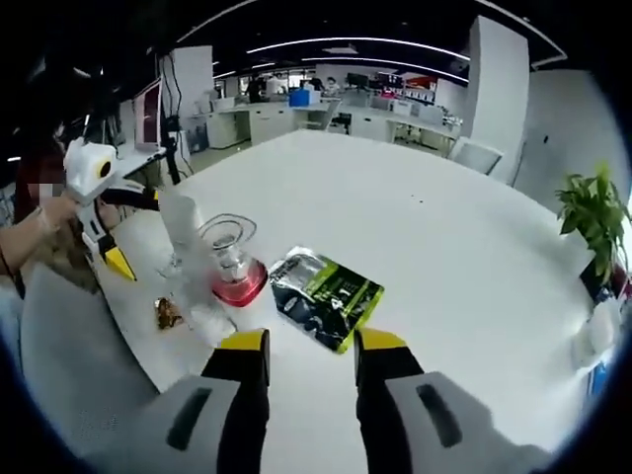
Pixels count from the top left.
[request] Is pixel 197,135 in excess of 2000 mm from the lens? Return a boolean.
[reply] True
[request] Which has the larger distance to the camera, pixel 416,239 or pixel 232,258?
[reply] Pixel 416,239
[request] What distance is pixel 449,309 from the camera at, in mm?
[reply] 242 mm
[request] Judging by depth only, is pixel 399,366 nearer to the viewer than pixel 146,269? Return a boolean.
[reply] True
